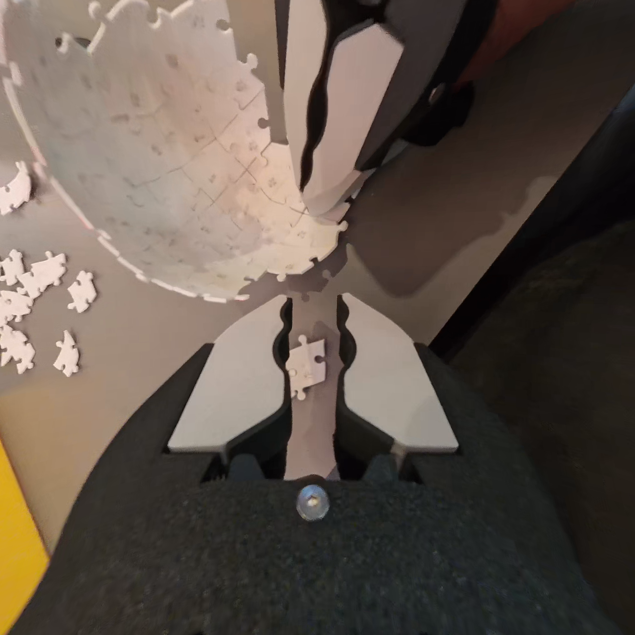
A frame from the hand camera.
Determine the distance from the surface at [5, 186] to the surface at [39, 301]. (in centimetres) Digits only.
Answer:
12.2
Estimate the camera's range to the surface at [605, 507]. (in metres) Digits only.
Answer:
0.114
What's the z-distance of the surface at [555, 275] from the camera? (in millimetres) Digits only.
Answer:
144
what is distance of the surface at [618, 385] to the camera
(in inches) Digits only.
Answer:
4.6
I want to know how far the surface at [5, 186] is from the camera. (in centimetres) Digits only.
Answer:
26.6
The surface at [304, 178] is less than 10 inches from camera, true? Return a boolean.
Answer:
true
